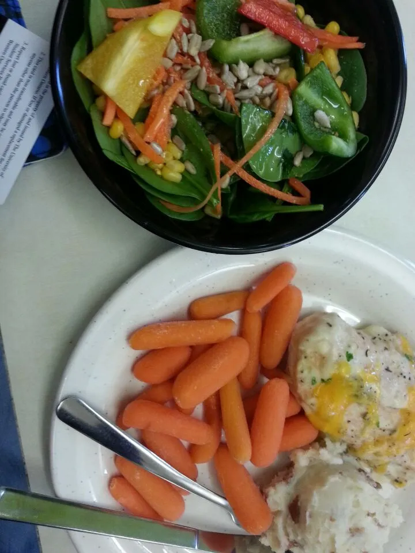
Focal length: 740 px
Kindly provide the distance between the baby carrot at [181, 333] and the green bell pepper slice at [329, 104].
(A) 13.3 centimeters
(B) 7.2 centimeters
(A)
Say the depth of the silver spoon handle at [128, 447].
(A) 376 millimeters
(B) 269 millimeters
(A)
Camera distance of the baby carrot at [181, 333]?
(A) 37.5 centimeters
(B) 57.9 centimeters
(A)
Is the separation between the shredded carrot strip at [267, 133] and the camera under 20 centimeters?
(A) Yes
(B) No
(B)
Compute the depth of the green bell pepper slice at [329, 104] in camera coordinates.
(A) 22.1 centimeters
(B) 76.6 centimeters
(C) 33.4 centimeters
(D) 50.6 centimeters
(C)
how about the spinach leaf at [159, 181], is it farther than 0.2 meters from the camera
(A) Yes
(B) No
(A)
